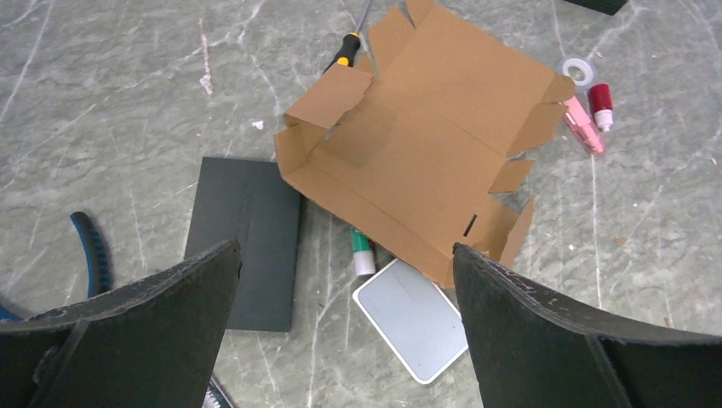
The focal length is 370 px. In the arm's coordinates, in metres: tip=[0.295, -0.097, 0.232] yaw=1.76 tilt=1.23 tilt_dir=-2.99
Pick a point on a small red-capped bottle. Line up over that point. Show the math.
Small red-capped bottle: pixel (601, 104)
Where the gripper would land: (330, 298)
Gap right in the picture ≈ 0.310 m
Gap up in the picture ≈ 0.225 m
Picture right, in the arm's axes = (cos(yaw), sin(yaw)) = (cos(1.76), sin(1.76)) = (-0.188, 0.982)
Picture up, in the arm's axes = (-sin(yaw), cos(yaw)) = (-0.982, -0.188)
Move = gap right × picture right + gap up × picture up = 0.310 × (-0.188, 0.982) + 0.225 × (-0.982, -0.188) = (-0.279, 0.262) m
Target = tip + move = (0.295, -0.097) + (-0.279, 0.262) = (0.016, 0.165) m
Length of the move = √((-0.279)² + 0.262²) = 0.383 m
Lined up before moving (within 0.02 m)? 0.383 ≥ 0.02, so no
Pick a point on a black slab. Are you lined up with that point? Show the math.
Black slab: pixel (248, 242)
Where the gripper would land: (330, 298)
Gap right in the picture ≈ -0.078 m
Gap up in the picture ≈ 0.046 m
Picture right, in the arm's axes = (cos(yaw), sin(yaw)) = (cos(1.76), sin(1.76)) = (-0.188, 0.982)
Picture up, in the arm's axes = (-sin(yaw), cos(yaw)) = (-0.982, -0.188)
Move = gap right × picture right + gap up × picture up = -0.078 × (-0.188, 0.982) + 0.046 × (-0.982, -0.188) = (-0.031, -0.085) m
Target = tip + move = (0.295, -0.097) + (-0.031, -0.085) = (0.264, -0.182) m
Length of the move = √((-0.031)² + (-0.085)²) = 0.090 m
Lined up (within 0.02 m)? 0.090 ≥ 0.02, so no
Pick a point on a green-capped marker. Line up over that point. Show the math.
Green-capped marker: pixel (361, 248)
Where the gripper would land: (330, 298)
Gap right in the picture ≈ 0.027 m
Gap up in the picture ≈ 0.045 m
Picture right, in the arm's axes = (cos(yaw), sin(yaw)) = (cos(1.76), sin(1.76)) = (-0.188, 0.982)
Picture up, in the arm's axes = (-sin(yaw), cos(yaw)) = (-0.982, -0.188)
Move = gap right × picture right + gap up × picture up = 0.027 × (-0.188, 0.982) + 0.045 × (-0.982, -0.188) = (-0.049, 0.018) m
Target = tip + move = (0.295, -0.097) + (-0.049, 0.018) = (0.246, -0.079) m
Length of the move = √((-0.049)² + 0.018²) = 0.052 m
Lined up before moving (within 0.02 m)? 0.052 ≥ 0.02, so no
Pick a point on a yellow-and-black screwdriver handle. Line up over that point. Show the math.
Yellow-and-black screwdriver handle: pixel (345, 50)
Where the gripper would land: (330, 298)
Gap right in the picture ≈ 0.006 m
Gap up in the picture ≈ 0.268 m
Picture right, in the arm's axes = (cos(yaw), sin(yaw)) = (cos(1.76), sin(1.76)) = (-0.188, 0.982)
Picture up, in the arm's axes = (-sin(yaw), cos(yaw)) = (-0.982, -0.188)
Move = gap right × picture right + gap up × picture up = 0.006 × (-0.188, 0.982) + 0.268 × (-0.982, -0.188) = (-0.264, -0.044) m
Target = tip + move = (0.295, -0.097) + (-0.264, -0.044) = (0.031, -0.141) m
Length of the move = √((-0.264)² + (-0.044)²) = 0.268 m
Lined up before moving (within 0.02 m)? 0.268 ≥ 0.02, so no
